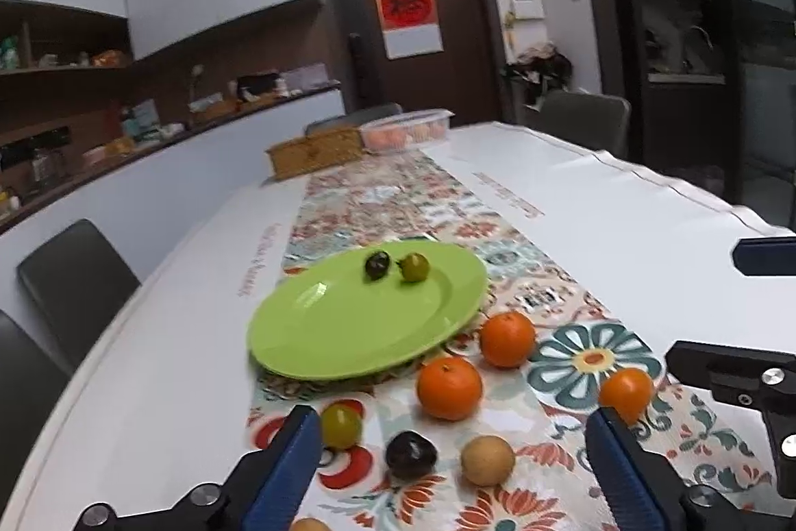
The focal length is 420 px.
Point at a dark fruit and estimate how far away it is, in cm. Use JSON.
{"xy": [410, 455], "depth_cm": 21.3}
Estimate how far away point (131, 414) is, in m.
0.30
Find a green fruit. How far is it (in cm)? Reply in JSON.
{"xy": [342, 427], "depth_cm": 24.0}
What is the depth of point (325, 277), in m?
0.43
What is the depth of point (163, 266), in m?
0.65
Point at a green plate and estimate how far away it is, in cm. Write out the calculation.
Pixel: (327, 321)
Edges: (248, 341), (487, 278)
Span in pixels = √((487 − 248)² + (341 − 278)²) = 247 px
Real span ≈ 21.7 cm
Depth = focal length × real span ÷ span in pixels = 420 × 21.7 ÷ 247 = 36.9 cm
